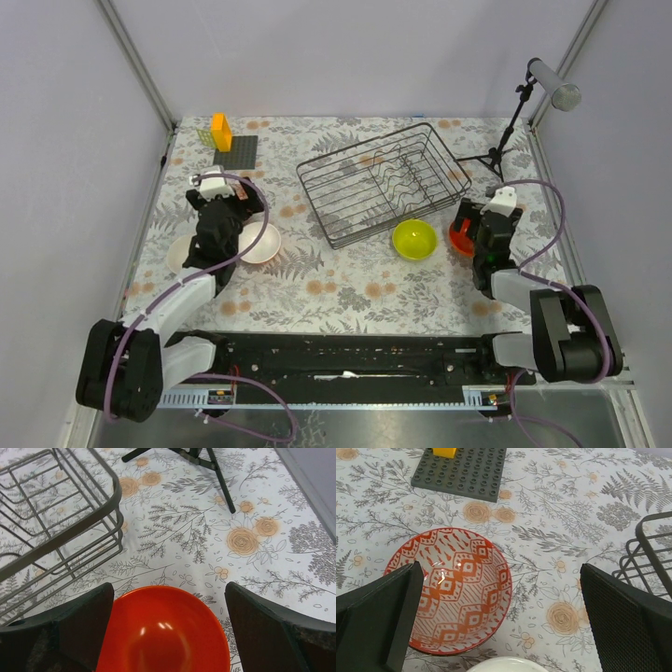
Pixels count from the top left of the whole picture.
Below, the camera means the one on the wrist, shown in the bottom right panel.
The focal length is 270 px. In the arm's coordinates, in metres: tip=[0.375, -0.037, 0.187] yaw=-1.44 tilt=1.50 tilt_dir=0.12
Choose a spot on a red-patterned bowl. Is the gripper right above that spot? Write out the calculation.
Red-patterned bowl: pixel (452, 596)
Spot straight below the gripper: (480, 630)
Gap right in the image: about -0.030 m
Gap up in the image: about 0.042 m
Image right, in the arm's axes = (cos(yaw), sin(yaw)) = (cos(-1.44), sin(-1.44)) = (0.130, -0.991)
Image up, in the arm's axes = (-sin(yaw), cos(yaw)) = (0.991, 0.130)
Move = gap right * image right + gap up * image up = -0.030 * (0.130, -0.991) + 0.042 * (0.991, 0.130) = (0.038, 0.035) m
Target = tip + move = (0.375, -0.037) + (0.038, 0.035) = (0.413, -0.002) m
Length of the move = sqrt(0.038^2 + 0.035^2) = 0.052 m
Lined up (within 0.02 m)? 0.052 >= 0.02, so no
